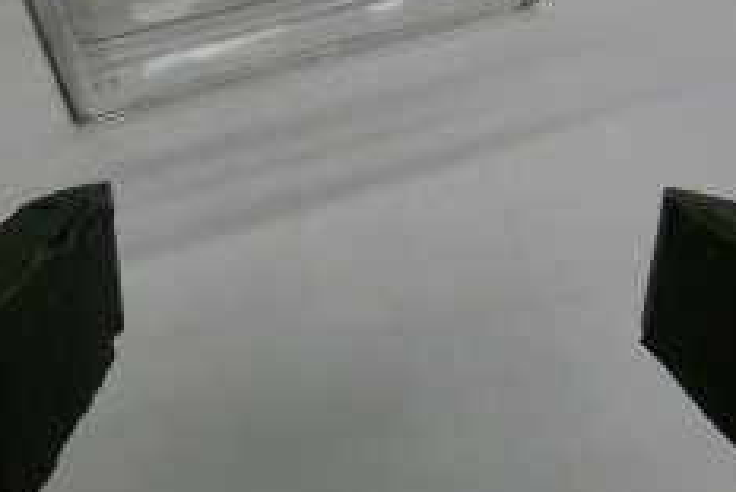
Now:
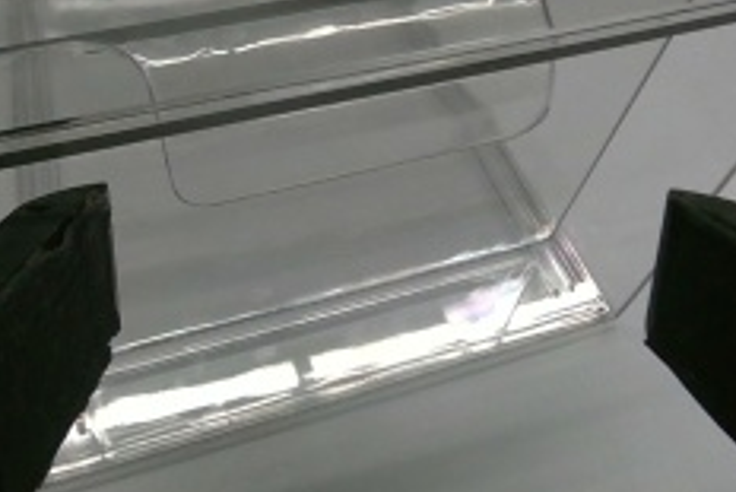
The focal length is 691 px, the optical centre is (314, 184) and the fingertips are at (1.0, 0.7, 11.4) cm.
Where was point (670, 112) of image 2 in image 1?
out of view
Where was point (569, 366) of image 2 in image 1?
[500, 38]
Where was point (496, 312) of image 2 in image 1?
[439, 4]
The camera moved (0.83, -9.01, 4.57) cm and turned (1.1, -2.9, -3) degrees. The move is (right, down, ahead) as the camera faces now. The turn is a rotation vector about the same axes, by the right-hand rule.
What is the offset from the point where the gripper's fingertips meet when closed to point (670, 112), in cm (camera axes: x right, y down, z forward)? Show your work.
Match in image 1: out of view, so can't triangulate
Estimated depth ~ 12.0 cm
Right of the camera = (x - centre x) * depth / focal length = (670 - 314) * 12.0 / 691 = 6.2 cm
Down from the camera = (y - centre y) * depth / focal length = (112 - 184) * 12.0 / 691 = -1.3 cm
From the fingertips = (right, down, depth) - fingertips = (6.2, -1.3, 12.0) - (1.0, 0.7, 11.4) = (5.2, -2.0, 0.6) cm
Would the fingertips close on that exact spot? no
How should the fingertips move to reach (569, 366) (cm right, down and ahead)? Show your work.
Match in image 1: (500, 38)
Lens distortion: small
With the camera's turn undone = (500, 38) rotated by (-1.1, 2.9, 3) degrees = (544, 61)
Shift in y = 61 - 366 = -305 px
Pixels from centre = 61 - 184 = -123 px
Depth = (focal length * move down - pixels from centre * move ahead) / shift = (691 * (-9.01) - (-123) * 4.57) / (-305) = (-6225.91 - (-562.11)) / (-305) = -5663.8 / (-305) = 18.6 cm
Right of the camera = (x - centre x) * depth / focal length = (569 - 314) * 18.6 / 691 = 6.9 cm
Down from the camera = (y - centre y) * depth / focal length = (366 - 184) * 18.6 / 691 = 4.9 cm
From the fingertips = (right, down, depth) - fingertips = (6.9, 4.9, 18.6) - (1.0, 0.7, 11.4) = (5.9, 4.2, 7.2) cm
Would the fingertips close on that exact spot? no
